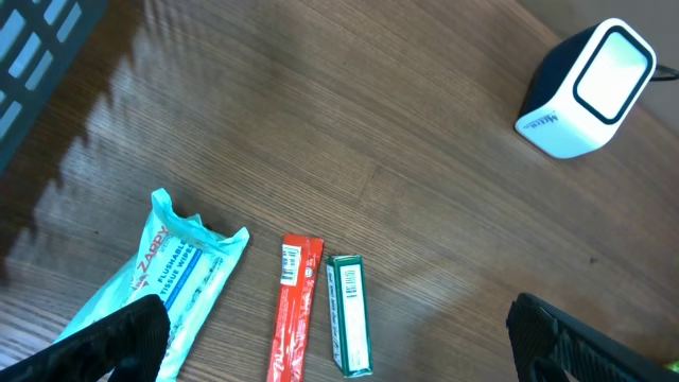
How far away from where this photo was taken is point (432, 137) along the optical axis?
1.190 feet

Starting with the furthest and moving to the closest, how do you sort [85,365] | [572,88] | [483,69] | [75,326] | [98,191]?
[483,69] → [572,88] → [98,191] → [75,326] → [85,365]

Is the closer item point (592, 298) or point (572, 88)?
point (572, 88)

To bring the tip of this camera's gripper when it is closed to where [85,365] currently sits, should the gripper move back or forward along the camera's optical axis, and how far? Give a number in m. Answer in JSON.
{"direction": "back", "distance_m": 0.029}

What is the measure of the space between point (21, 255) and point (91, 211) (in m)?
0.050

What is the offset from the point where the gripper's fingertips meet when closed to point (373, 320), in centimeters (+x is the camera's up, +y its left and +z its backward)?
(-8.7, -3.2, -22.5)

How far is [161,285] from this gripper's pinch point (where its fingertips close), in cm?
19.0

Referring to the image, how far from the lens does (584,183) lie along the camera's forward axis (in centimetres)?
43.3

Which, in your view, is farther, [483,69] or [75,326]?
[483,69]

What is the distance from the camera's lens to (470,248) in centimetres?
36.5

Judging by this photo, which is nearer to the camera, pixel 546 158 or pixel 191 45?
pixel 191 45

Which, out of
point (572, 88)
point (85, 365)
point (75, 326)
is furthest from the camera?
point (572, 88)

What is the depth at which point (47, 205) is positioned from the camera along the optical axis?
246mm

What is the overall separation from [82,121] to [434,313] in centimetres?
34.8

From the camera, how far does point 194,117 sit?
11.24 inches

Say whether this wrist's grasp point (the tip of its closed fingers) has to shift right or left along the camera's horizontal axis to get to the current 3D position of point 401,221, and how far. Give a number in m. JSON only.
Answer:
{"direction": "right", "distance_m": 0.061}

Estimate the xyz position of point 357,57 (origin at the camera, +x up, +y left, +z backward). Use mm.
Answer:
(133, -16, -343)

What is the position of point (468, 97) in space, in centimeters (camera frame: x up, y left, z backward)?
(10.6, -14.3, -38.5)

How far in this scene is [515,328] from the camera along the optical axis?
0.092 meters

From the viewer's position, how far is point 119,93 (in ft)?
0.880

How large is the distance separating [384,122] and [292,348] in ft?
0.737

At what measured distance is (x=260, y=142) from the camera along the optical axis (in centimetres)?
30.2

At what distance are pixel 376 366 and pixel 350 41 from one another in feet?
1.026

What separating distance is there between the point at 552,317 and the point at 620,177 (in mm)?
504

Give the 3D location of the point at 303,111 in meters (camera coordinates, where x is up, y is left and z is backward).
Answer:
(0.074, 0.034, -0.318)

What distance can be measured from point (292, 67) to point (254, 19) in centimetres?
5.4

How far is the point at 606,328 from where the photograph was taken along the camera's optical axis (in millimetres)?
421
